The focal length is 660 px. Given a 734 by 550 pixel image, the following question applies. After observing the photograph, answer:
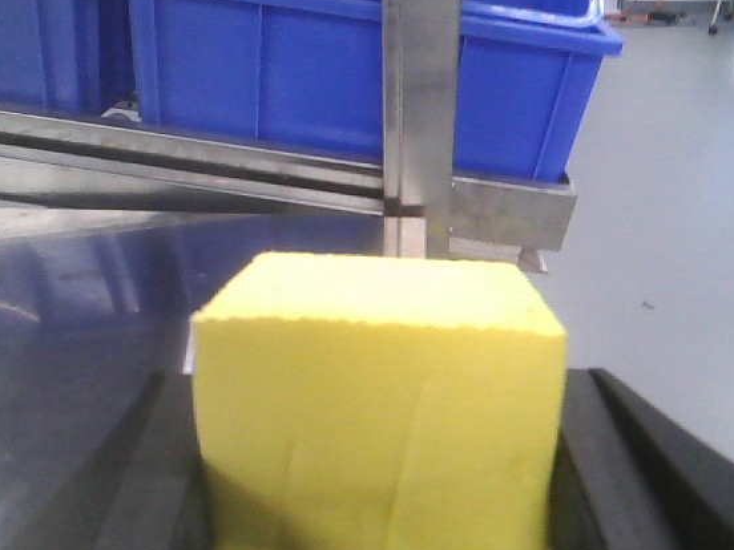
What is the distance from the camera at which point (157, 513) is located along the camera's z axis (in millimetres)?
81

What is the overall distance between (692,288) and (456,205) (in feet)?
4.307

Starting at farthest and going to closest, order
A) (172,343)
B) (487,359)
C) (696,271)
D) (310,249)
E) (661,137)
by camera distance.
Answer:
(661,137) > (696,271) > (310,249) > (172,343) > (487,359)

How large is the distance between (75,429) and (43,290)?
0.530 ft

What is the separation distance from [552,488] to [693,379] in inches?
59.97

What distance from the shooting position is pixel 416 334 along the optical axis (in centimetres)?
8.5

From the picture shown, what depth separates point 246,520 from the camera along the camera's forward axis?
95 mm

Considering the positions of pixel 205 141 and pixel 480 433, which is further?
pixel 205 141

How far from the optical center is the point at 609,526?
0.079 meters

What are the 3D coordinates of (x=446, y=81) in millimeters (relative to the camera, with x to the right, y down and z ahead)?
(68, -167, 558)

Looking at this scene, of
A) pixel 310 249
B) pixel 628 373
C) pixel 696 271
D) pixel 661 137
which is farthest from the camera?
pixel 661 137

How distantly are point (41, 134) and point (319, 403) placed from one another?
0.652m

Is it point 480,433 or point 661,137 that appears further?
point 661,137

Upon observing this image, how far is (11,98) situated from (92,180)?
13.1 cm

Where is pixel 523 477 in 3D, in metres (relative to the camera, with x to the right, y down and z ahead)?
(0.022, 0.028, 0.093)

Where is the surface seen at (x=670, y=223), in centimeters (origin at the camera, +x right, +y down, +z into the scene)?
(93.6, -15.9, 202.2)

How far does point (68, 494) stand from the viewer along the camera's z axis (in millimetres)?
87

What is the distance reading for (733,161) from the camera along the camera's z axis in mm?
2398

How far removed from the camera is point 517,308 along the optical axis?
0.093 m

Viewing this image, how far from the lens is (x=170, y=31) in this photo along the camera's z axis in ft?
2.036

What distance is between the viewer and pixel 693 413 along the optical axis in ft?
4.462

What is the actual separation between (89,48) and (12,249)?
8.56 inches

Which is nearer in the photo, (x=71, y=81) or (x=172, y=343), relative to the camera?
(x=172, y=343)
